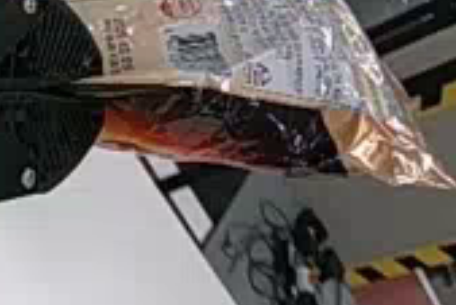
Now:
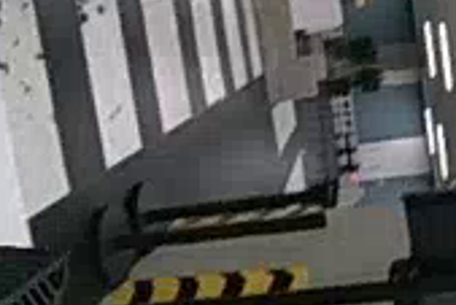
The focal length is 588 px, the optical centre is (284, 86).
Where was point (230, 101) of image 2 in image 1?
out of view
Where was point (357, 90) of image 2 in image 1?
out of view
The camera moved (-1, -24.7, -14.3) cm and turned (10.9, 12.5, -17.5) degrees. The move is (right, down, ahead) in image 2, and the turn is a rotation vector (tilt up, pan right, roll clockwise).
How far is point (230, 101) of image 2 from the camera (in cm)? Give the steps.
Match in image 1: out of view, so can't triangulate
Depth by eye ≈ 480.3 cm
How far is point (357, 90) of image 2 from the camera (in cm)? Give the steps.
Match in image 1: out of view, so can't triangulate
Depth by eye ≈ 1523.1 cm
